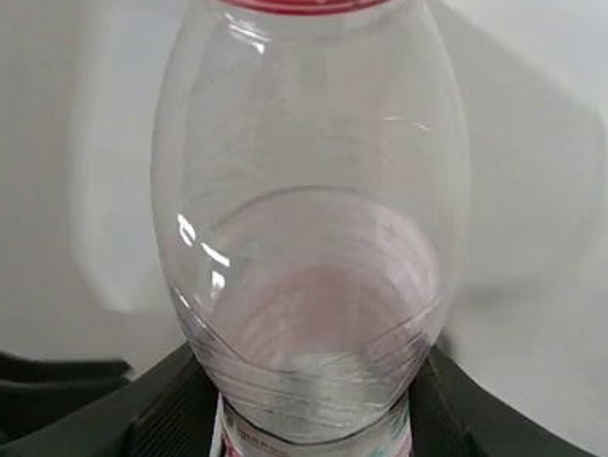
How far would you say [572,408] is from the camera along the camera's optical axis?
0.403 meters

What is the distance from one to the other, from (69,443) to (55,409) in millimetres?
372

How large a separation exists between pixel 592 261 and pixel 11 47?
1.729 feet

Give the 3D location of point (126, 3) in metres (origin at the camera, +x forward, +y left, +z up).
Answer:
(0.395, 0.107, 0.136)

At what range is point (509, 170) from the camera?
47.9cm

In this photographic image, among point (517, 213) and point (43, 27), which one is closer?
point (517, 213)

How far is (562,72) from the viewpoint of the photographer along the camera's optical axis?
1.476ft

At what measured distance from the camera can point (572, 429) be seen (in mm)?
401

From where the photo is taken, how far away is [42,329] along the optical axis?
796mm

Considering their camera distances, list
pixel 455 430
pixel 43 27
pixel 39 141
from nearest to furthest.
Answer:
1. pixel 455 430
2. pixel 43 27
3. pixel 39 141

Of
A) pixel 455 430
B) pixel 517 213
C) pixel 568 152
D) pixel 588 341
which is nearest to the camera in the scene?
pixel 455 430

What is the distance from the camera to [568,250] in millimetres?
422

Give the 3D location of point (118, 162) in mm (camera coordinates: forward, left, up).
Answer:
(411, 118, 42)

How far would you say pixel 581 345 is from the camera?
40.5 cm

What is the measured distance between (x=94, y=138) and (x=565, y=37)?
0.337 meters

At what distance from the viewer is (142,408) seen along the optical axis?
0.096 m

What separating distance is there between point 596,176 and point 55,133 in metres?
0.514

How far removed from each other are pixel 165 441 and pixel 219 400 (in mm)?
36

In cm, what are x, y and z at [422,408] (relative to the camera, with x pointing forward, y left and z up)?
(11.3, -2.2, -3.3)

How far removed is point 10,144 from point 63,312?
0.243 meters

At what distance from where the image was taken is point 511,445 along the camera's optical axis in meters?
0.079

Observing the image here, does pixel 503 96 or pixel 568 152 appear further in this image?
pixel 503 96

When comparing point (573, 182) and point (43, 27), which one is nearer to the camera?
point (573, 182)
